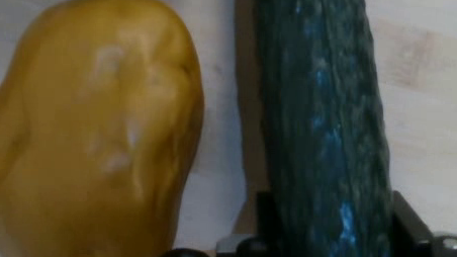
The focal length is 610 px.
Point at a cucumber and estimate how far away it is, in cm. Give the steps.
Location: (323, 80)
Endpoints: (263, 103), (379, 92)
Apparent size = √((379 - 263)² + (103 - 92)²) = 117 px
Real size ≈ 3.0 cm
Depth = focal length × real size / apparent size = 610 × 3.0 / 117 = 15.6 cm
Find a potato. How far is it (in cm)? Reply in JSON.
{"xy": [90, 145], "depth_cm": 15.6}
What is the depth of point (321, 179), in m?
0.147
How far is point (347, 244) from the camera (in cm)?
14.2
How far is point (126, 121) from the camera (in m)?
0.159
